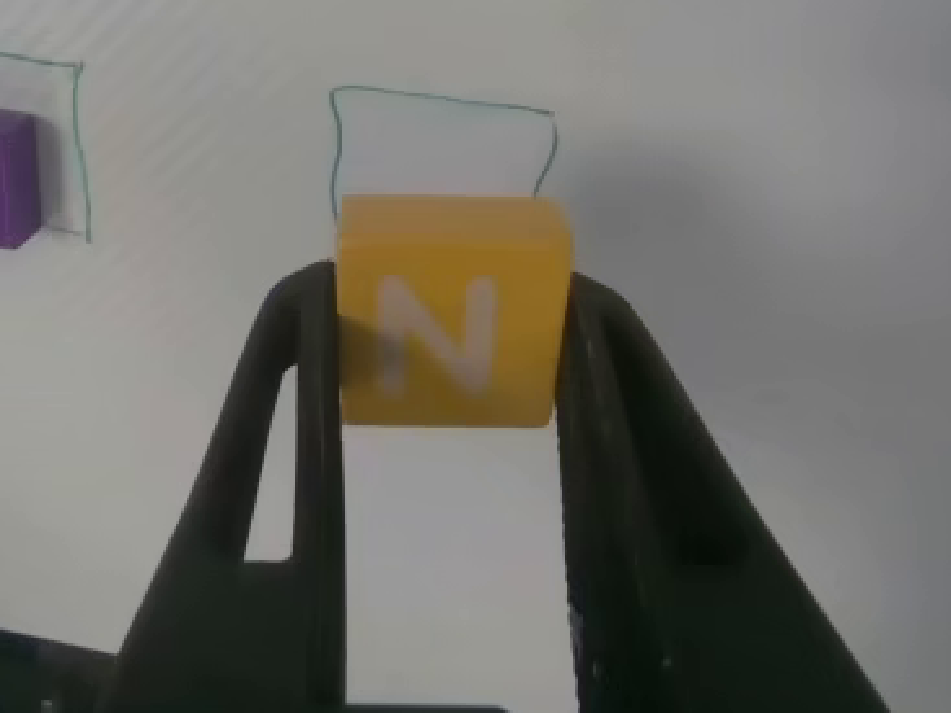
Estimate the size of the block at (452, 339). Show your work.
Real size: about 3.2 cm
Endpoints: (451, 423), (455, 198)
Size in pixels = sqrt((455 - 451)^2 + (423 - 198)^2) = 225 px
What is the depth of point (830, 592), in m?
0.239
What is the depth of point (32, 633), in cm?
29.2
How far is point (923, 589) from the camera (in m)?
0.234
